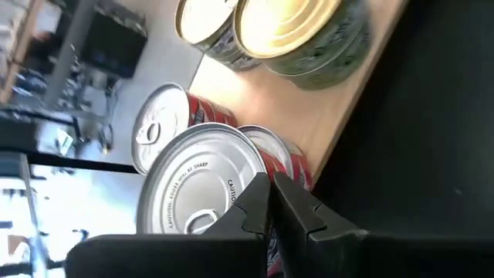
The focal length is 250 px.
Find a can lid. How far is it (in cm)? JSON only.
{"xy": [276, 23], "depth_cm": 15.9}
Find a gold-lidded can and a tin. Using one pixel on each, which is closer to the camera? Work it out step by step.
Gold-lidded can: pixel (296, 34), depth ~ 14.7 cm
Tin: pixel (282, 149), depth ~ 17.6 cm
Compare the depths: 14.7 < 17.6
Closer to the camera: gold-lidded can
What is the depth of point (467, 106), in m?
0.17
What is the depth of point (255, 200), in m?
0.08
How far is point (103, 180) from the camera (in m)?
2.28
